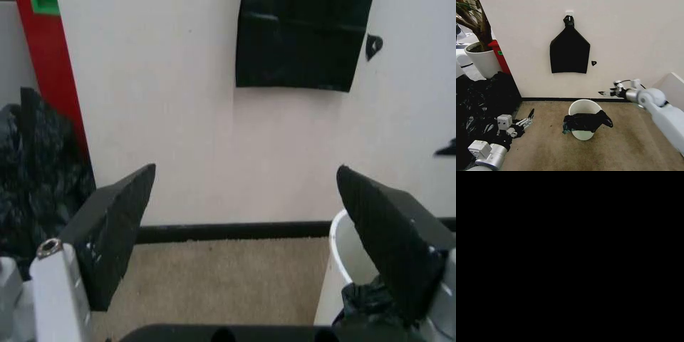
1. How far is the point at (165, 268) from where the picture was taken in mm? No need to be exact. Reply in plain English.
Measured from the camera, the point at (165, 268) is 717 millimetres away.
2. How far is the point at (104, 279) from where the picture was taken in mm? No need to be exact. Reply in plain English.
Measured from the camera, the point at (104, 279) is 82 millimetres away.
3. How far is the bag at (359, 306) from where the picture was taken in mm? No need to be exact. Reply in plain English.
Measured from the camera, the bag at (359, 306) is 338 millimetres away.
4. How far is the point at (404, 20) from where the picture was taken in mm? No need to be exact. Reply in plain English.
Measured from the camera, the point at (404, 20) is 580 millimetres away.
